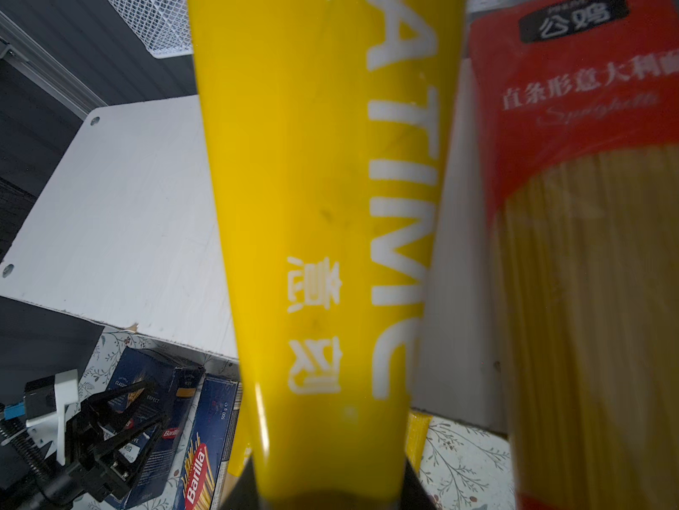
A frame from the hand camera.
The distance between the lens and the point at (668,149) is 0.106m.
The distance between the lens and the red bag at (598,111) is 0.118m.
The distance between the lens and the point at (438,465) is 0.395m.
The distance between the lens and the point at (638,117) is 0.112m.
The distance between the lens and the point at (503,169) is 0.129m.
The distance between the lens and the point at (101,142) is 0.276m.
